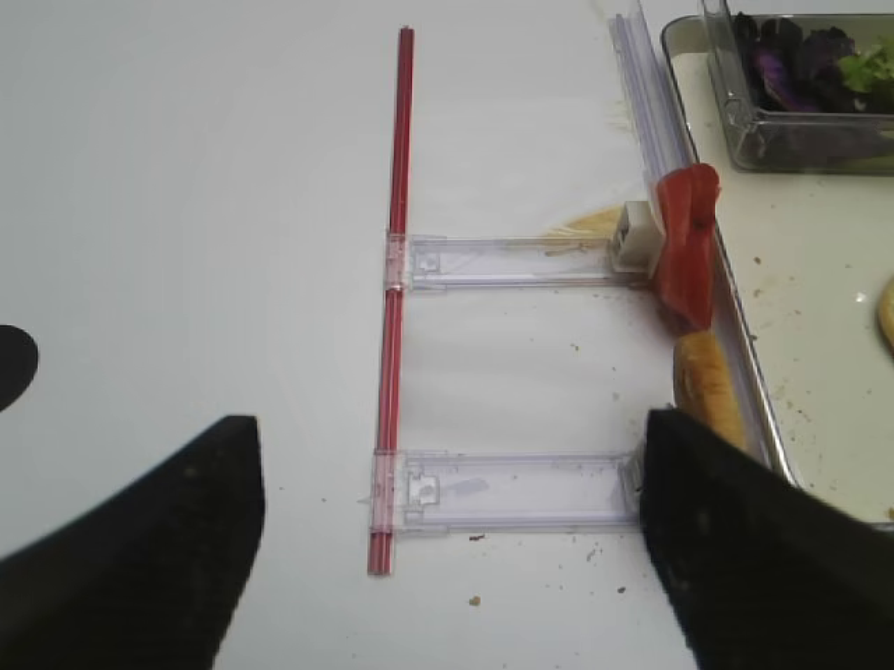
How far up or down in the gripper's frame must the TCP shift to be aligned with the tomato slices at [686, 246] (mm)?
The gripper's vertical error to the tomato slices at [686, 246], expressed in its own frame, is 29 mm down.
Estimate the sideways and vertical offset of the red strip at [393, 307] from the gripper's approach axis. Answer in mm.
The in-plane displacement from the gripper axis to the red strip at [393, 307] amounts to 30 mm left and 76 mm down.
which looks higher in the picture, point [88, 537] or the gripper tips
In the picture, the gripper tips appear higher than point [88, 537].
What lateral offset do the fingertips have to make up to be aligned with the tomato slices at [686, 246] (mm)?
120 mm right to line up with the tomato slices at [686, 246].
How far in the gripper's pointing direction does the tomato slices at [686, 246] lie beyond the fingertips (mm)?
Around 226 mm to go.
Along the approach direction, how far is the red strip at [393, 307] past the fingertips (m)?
0.262 m in the pointing direction.
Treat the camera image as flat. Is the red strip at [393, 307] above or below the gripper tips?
The red strip at [393, 307] appears above the gripper tips in the camera image.
